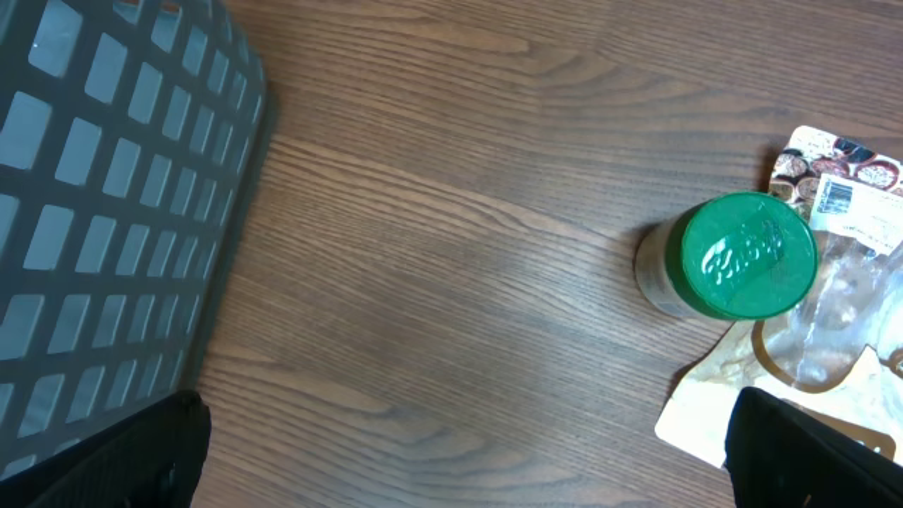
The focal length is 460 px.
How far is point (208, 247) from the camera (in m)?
0.290
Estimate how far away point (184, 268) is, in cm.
26.9
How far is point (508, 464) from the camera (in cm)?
30.8
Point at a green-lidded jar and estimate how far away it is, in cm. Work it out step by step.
Pixel: (725, 267)
Edge pixels: (726, 195), (726, 319)
Size in pixels = 319 - 195 = 124 px
Actual size ≈ 6.3 cm
Depth = focal length × actual size / size in pixels = 460 × 6.3 / 124 = 23.4 cm
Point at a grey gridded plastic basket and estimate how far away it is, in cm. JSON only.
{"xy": [138, 110], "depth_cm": 20.4}
